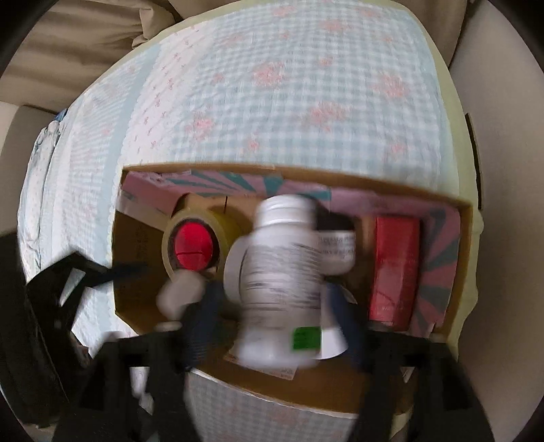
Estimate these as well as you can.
Find the depth of the small labelled jar at pixel [337, 252].
Answer:
about 16.1 centimeters
Tell me the distance from the camera to the red carton at pixel [394, 269].
Answer:
about 15.3 centimeters
is the checked bedspread at pixel [272, 95] nearer to camera compared to the point at [151, 362]
Yes or no?
Answer:
no
